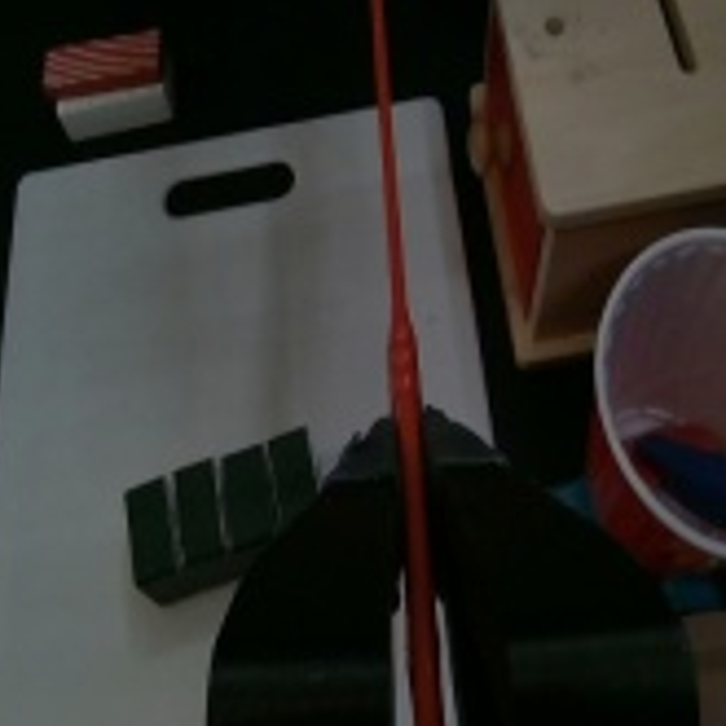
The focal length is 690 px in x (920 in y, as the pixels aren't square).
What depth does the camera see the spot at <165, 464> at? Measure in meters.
It's about 0.376 meters away.
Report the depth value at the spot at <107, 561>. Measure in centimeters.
Around 36.0 centimeters.
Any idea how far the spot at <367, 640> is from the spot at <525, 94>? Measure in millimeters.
It comes to 260 millimeters.
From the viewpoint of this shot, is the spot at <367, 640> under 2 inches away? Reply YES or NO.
NO
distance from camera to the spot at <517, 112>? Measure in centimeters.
32.2 centimeters or so.
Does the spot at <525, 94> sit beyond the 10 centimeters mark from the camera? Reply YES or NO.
YES
